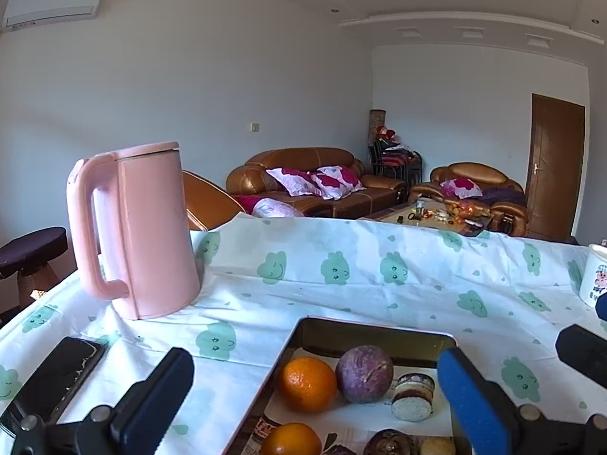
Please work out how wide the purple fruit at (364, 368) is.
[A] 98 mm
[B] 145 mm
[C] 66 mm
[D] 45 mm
[D]
